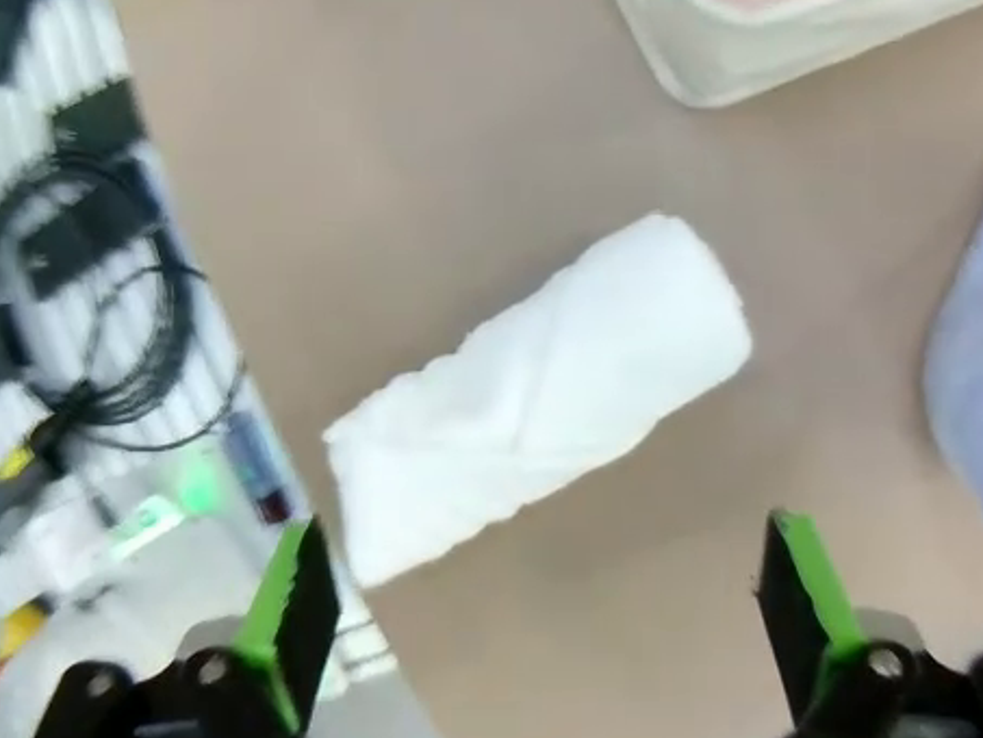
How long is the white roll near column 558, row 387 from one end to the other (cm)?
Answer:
It's about 21 cm long.
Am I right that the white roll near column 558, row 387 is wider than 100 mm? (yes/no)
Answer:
no
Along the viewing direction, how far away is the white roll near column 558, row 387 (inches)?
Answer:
About 13 in from the camera.
